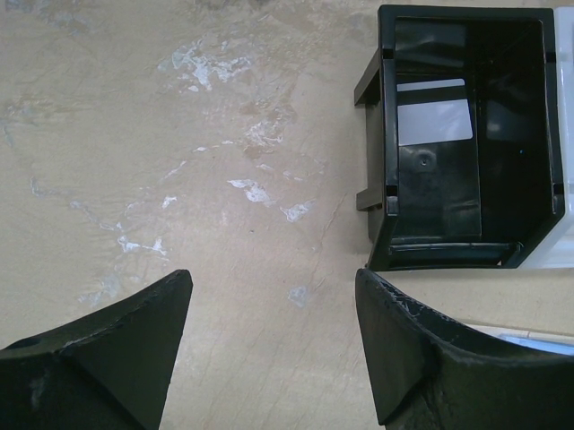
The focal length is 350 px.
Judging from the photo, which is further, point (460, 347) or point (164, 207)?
point (164, 207)

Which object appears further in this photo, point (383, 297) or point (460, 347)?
point (383, 297)

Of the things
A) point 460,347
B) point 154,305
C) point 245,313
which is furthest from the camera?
point 245,313

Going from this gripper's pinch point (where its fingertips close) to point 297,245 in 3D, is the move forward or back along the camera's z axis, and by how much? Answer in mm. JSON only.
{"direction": "forward", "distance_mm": 145}

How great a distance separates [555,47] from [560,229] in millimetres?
122

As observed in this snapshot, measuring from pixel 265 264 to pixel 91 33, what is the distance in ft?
0.812

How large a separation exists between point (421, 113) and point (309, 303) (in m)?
0.189

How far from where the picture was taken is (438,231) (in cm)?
30.0

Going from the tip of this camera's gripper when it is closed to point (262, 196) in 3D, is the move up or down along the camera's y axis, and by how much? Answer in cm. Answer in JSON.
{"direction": "up", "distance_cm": 4.3}

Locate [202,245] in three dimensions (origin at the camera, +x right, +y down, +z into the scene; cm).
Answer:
(-7.4, 2.3, 28.9)

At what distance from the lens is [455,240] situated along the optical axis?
0.299m

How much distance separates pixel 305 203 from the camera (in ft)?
0.969

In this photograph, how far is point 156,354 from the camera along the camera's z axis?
0.106 m

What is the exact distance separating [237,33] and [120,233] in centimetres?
19.8

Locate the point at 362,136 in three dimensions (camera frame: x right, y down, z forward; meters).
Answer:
(0.062, -0.070, 0.301)

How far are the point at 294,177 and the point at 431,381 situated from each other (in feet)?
0.776

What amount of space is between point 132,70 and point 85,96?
0.045 m

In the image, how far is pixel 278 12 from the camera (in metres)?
0.304

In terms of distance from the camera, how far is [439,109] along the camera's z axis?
0.985 feet

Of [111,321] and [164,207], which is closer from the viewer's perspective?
[111,321]

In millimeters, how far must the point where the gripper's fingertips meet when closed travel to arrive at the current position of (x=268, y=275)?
144

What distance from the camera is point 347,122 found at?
30.1 centimetres

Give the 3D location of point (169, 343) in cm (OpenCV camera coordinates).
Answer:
(-4.1, 4.3, 11.8)

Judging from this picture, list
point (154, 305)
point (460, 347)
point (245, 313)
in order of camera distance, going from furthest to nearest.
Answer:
1. point (245, 313)
2. point (154, 305)
3. point (460, 347)

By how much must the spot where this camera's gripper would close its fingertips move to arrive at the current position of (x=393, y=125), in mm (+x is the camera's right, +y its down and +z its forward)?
(73, -84, 74)

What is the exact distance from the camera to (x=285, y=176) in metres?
0.296

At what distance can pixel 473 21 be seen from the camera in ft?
0.763
